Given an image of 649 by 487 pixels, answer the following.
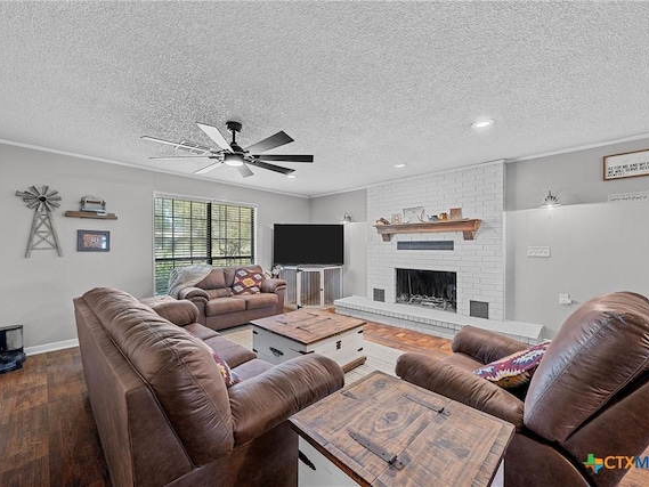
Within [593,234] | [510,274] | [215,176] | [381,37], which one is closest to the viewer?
[381,37]

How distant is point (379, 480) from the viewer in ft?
2.63

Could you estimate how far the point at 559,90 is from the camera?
219cm

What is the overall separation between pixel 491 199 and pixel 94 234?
5425mm

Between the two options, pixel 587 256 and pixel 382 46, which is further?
pixel 587 256

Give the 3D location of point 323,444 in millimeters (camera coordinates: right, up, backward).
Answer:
(-6, -653, -941)

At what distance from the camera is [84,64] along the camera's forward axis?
1800mm

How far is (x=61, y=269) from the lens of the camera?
350cm

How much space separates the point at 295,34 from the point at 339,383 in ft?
6.38

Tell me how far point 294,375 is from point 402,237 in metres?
4.05

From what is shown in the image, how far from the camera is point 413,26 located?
155 centimetres

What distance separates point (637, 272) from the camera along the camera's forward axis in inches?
127

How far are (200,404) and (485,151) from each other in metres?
3.96

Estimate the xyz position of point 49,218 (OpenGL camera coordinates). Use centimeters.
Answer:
(-336, 31, -342)

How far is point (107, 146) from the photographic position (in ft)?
10.9

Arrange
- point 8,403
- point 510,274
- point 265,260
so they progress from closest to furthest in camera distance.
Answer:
point 8,403
point 510,274
point 265,260

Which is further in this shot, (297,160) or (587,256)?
(587,256)

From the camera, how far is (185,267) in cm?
456

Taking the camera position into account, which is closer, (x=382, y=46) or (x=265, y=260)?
(x=382, y=46)

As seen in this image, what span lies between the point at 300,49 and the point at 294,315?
248cm

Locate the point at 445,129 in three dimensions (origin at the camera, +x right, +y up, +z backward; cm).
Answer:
(120, 114, -293)

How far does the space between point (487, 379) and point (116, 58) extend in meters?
2.86

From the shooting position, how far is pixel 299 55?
1762mm
